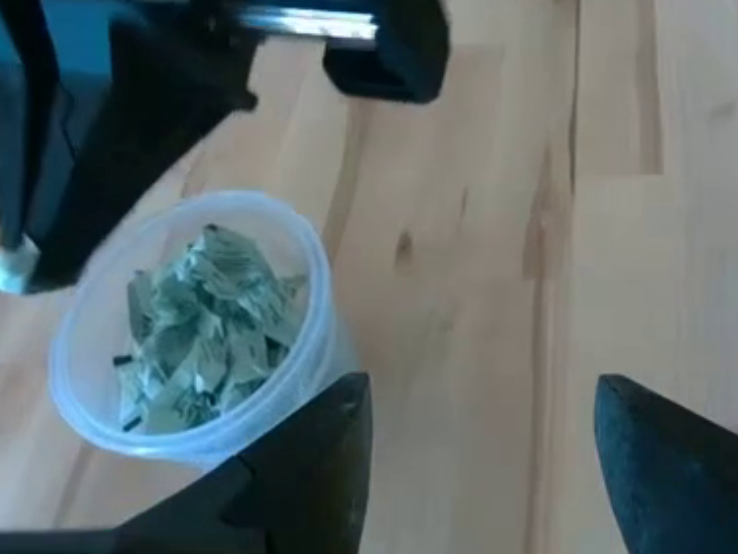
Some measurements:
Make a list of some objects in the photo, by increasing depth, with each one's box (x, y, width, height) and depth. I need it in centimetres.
1. clear plastic bowl: [49, 191, 308, 279]; 21.8 cm
2. green tea bag packet: [114, 226, 192, 208]; 23.2 cm

